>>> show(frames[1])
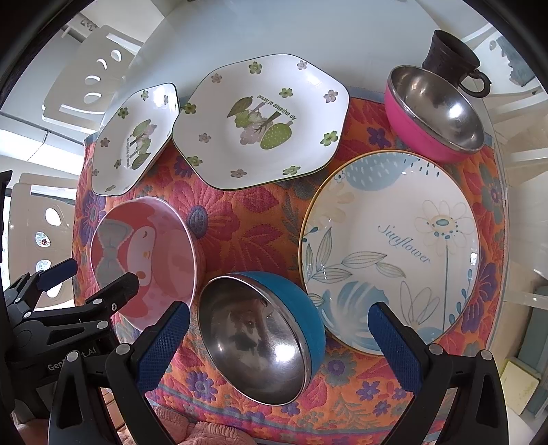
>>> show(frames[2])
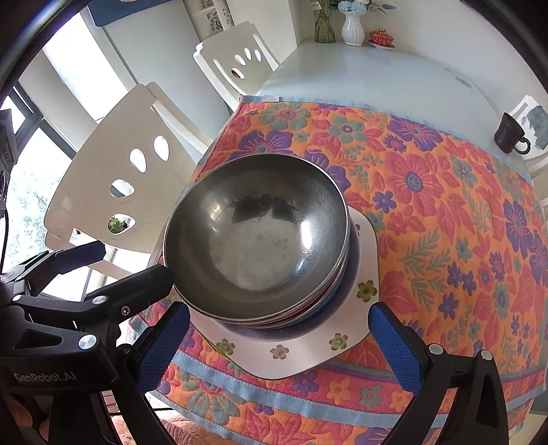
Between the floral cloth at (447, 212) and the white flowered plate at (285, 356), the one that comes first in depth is the white flowered plate.
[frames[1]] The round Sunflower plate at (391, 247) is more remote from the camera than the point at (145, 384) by 0.142 m.
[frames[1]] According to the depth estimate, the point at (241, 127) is 0.238 m from the camera.
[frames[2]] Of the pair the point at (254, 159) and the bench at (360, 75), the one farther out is the bench at (360, 75).
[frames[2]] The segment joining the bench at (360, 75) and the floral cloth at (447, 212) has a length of 0.445 m.
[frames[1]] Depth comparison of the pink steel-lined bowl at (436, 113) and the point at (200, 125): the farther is the point at (200, 125).
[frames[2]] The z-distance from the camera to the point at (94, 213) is 0.259 m.
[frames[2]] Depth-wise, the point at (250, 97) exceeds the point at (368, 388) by 0.264 m.
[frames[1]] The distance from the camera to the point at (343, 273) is 0.199 m.
